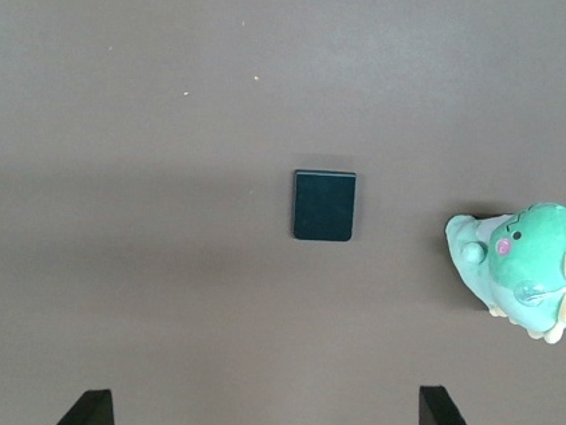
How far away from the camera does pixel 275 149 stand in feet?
2.03

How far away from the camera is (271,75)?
1.969ft

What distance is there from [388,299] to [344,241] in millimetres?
95

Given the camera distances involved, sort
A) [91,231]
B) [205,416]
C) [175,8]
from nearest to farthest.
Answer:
[175,8] → [91,231] → [205,416]

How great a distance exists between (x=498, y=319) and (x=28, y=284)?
59.5 cm

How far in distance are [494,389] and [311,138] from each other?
409 mm

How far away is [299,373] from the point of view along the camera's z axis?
675mm

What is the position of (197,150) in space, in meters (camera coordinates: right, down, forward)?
(-0.100, -0.073, 0.619)

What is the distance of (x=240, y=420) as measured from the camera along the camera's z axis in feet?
2.26

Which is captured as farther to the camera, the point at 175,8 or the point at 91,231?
the point at 91,231

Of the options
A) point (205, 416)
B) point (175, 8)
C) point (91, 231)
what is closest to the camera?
point (175, 8)

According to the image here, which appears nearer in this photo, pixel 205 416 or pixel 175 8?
pixel 175 8

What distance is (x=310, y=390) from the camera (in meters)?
0.68

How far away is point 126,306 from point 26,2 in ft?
1.23

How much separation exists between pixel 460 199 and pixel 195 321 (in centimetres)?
36.4

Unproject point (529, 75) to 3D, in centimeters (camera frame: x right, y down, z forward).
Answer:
(28.8, -16.0, 59.3)

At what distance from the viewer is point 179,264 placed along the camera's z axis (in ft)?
2.13

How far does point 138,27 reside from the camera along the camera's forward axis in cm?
59.2

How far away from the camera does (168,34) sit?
1.945ft

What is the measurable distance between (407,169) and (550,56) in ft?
0.69

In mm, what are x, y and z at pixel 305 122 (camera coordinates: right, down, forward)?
(26, -106, 610)

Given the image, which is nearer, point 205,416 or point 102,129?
point 102,129

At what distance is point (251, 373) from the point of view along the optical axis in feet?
2.22
